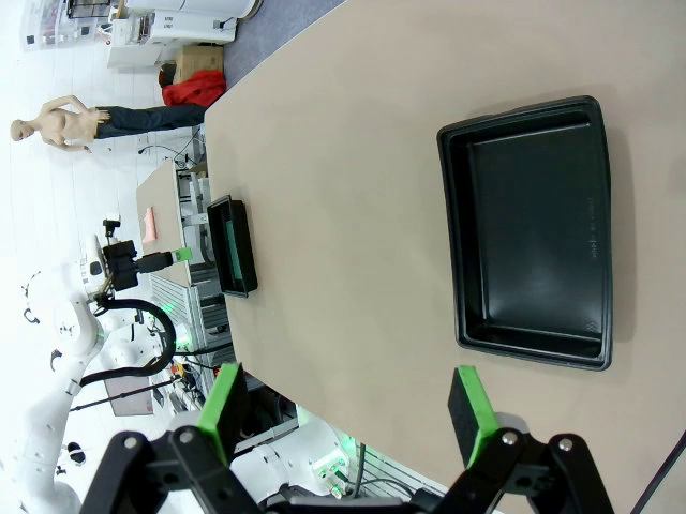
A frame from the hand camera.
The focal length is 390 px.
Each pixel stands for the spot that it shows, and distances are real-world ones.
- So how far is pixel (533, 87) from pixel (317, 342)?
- About 0.45 m.
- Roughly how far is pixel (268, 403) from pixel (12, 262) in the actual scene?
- Around 2.27 m.
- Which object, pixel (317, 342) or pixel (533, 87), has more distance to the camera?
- I think pixel (317, 342).
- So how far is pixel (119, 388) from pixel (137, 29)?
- Looks like 2.59 m.
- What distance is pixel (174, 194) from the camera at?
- Depth: 1.56 m.
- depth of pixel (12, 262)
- Looks like 2.15 m.
